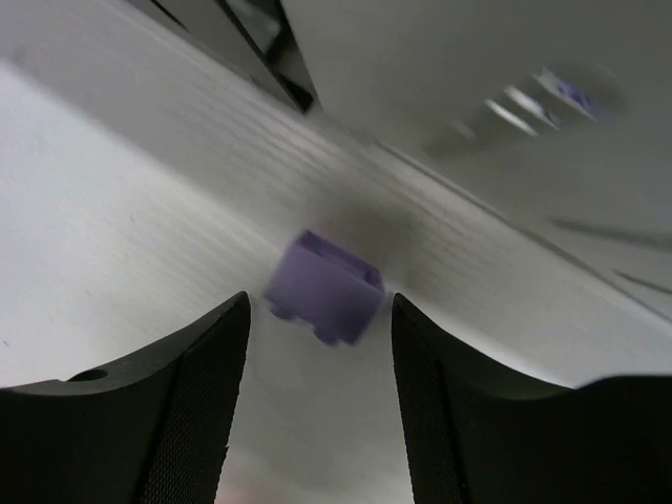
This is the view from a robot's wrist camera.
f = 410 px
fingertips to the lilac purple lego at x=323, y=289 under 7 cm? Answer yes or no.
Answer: Yes.
